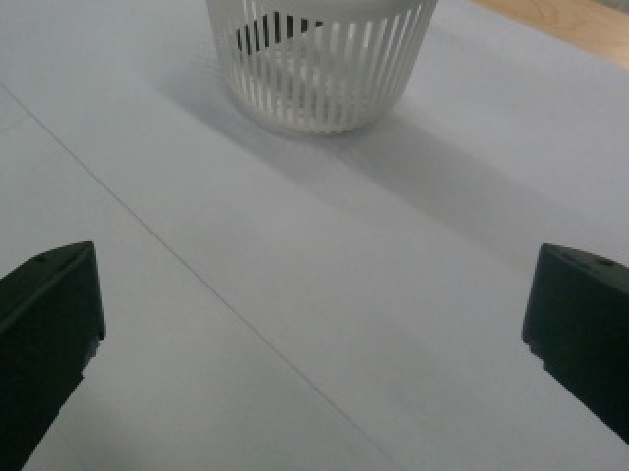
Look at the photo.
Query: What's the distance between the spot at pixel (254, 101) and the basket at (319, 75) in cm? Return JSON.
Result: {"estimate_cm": 5.1}
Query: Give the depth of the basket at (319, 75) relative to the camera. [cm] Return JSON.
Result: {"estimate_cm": 22.3}
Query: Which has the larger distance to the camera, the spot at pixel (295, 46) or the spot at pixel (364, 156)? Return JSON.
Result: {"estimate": "spot at pixel (364, 156)"}
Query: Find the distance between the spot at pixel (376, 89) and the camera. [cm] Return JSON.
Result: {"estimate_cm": 24.1}
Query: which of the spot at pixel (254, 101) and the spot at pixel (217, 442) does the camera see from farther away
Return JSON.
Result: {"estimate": "spot at pixel (254, 101)"}
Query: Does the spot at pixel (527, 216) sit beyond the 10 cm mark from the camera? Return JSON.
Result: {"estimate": true}
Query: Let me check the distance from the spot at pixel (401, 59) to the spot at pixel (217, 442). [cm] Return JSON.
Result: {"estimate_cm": 20.9}
